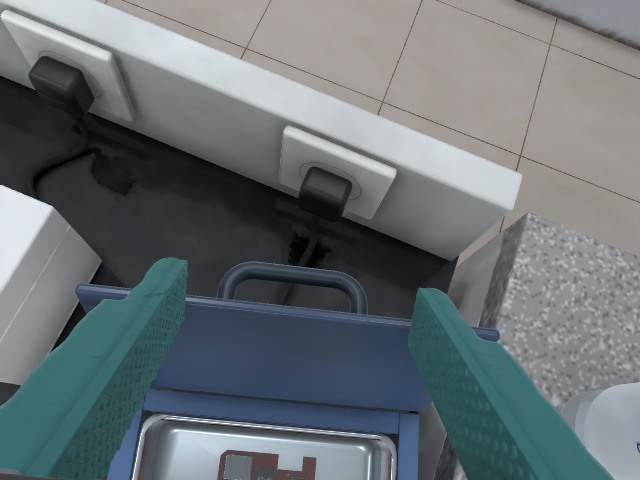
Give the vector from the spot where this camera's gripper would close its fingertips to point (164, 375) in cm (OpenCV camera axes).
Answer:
(-7.7, 4.9, 8.9)

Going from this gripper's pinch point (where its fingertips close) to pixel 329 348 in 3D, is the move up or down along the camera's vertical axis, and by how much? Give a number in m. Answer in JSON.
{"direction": "down", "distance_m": 0.025}

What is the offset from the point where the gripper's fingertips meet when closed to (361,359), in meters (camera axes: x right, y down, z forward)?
(0.027, 0.032, 0.051)

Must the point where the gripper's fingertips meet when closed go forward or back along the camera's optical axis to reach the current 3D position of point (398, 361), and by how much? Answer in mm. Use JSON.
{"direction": "forward", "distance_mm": 50}

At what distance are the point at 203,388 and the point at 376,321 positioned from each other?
13.4cm

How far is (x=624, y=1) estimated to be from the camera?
1.52 meters

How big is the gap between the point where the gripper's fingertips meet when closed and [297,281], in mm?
44

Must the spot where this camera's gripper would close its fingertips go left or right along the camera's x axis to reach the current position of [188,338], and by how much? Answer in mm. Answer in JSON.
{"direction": "left", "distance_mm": 53}

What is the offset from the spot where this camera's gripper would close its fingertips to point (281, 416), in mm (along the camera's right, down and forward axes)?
(-16, 80, 116)

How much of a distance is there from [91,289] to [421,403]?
19.0 centimetres

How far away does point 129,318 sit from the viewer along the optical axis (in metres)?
0.14

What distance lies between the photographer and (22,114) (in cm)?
48.8

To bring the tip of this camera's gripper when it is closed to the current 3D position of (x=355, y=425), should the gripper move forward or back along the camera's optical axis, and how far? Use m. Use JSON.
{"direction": "forward", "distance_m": 0.119}

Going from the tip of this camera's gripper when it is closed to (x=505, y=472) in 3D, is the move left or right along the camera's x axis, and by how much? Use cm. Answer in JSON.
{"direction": "right", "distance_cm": 4.7}

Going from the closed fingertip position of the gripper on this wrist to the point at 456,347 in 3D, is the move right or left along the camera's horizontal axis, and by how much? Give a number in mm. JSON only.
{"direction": "right", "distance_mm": 47}

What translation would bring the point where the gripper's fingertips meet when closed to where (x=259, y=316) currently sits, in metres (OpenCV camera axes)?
(-0.018, 0.007, 0.017)

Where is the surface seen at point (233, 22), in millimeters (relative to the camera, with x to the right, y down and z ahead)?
(-239, -600, 1506)

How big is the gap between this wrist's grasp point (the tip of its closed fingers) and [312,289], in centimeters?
26.0

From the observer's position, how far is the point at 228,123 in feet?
1.35

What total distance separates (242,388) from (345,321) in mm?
110
